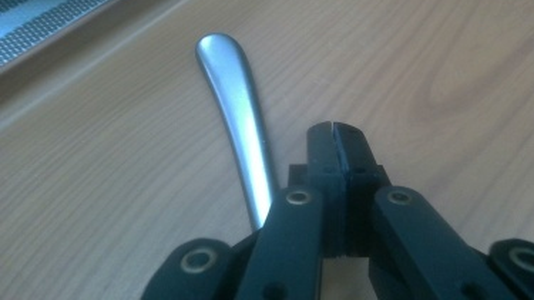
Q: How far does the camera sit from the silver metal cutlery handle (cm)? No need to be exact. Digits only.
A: 12
